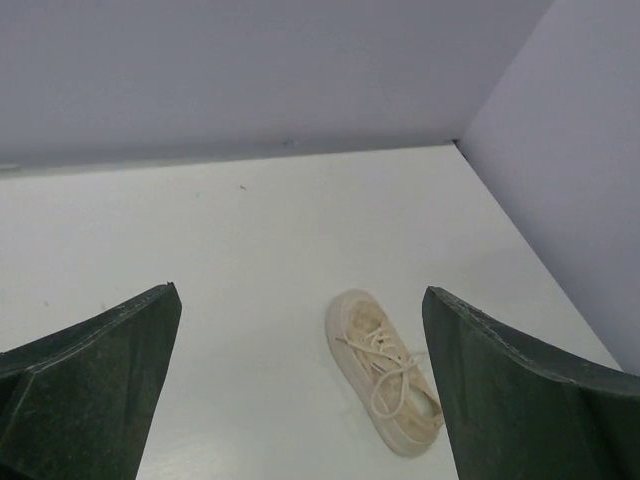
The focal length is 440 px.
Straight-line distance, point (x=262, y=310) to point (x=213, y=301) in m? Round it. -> 0.07
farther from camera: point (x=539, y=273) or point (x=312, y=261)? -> point (x=539, y=273)
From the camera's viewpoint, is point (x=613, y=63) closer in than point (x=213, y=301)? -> no
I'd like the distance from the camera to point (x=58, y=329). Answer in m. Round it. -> 0.56
